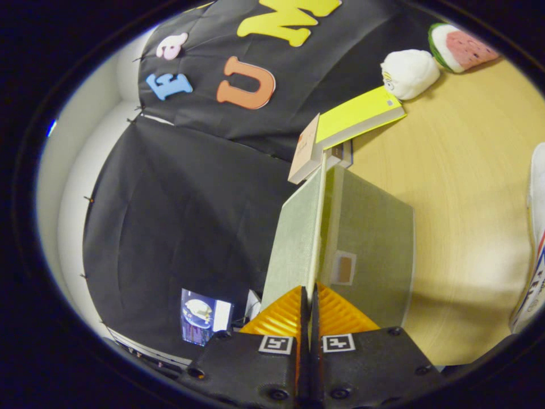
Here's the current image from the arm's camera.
I want to know how far the pale green fabric-covered storage box at (x=373, y=239) is from the camera.
Options: 18 cm | 29 cm
Answer:
18 cm
In terms of distance from the camera, by what margin does the point at (x=326, y=268) exceed the point at (x=297, y=329)?
Options: 11 cm | 8 cm | 16 cm | 22 cm
Answer:
8 cm
Compute the depth of the point at (x=397, y=287) in camera coordinates.
Options: 5 cm | 9 cm | 18 cm
Answer:
18 cm
What distance separates the point at (x=454, y=132) from the camera?
Options: 9 cm | 17 cm
Answer:
17 cm
Do you think the point at (x=349, y=140) or the point at (x=413, y=237) is closer to the camera?
Options: the point at (x=413, y=237) | the point at (x=349, y=140)
Answer:
the point at (x=413, y=237)
Where along the depth axis is the point at (x=443, y=296), counting from the camera?
Options: 13 cm | 3 cm | 6 cm
Answer:
13 cm
